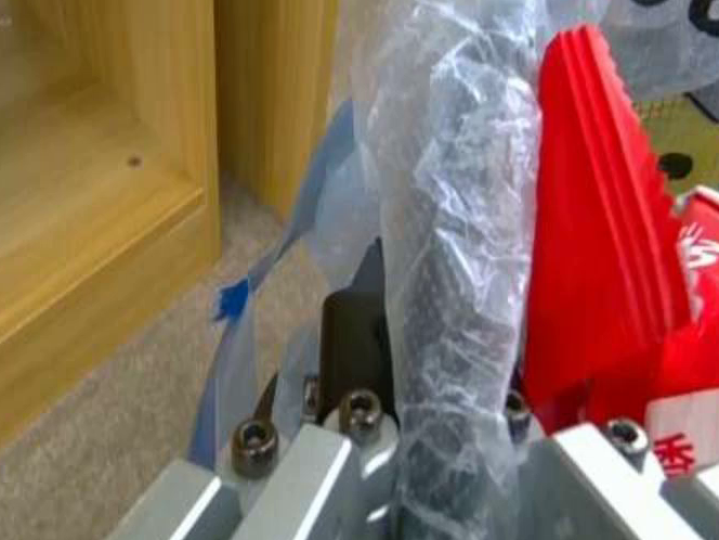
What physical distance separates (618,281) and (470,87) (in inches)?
1.63

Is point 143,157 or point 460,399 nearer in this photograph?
point 460,399

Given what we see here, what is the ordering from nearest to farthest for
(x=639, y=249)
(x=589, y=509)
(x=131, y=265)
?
1. (x=589, y=509)
2. (x=639, y=249)
3. (x=131, y=265)

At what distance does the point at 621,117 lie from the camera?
105 mm

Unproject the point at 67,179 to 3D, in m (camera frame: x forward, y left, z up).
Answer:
(0.518, 0.286, 0.067)

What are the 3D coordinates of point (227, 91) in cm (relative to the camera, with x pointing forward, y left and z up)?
(64.9, 15.9, 16.2)

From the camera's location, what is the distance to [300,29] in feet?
1.77

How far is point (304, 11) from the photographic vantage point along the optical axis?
20.66 inches

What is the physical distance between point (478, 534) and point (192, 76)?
0.47 m

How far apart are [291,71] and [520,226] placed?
1.637 feet

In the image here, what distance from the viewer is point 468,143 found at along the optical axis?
4.32 inches

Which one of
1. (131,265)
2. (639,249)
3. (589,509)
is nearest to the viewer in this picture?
(589,509)

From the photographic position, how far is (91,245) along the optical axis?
48.3cm

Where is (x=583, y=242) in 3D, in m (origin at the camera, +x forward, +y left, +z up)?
(0.108, -0.045, 0.004)

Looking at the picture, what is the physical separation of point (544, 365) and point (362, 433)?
4.3 cm

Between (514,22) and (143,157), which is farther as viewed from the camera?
(143,157)

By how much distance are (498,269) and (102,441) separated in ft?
1.57

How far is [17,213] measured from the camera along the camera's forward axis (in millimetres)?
485

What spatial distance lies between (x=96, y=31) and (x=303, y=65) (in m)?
0.22

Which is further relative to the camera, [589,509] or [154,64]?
[154,64]

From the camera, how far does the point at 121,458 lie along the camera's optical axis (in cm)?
48.0

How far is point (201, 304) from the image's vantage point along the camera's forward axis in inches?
22.94

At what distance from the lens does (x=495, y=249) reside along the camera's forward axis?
104mm
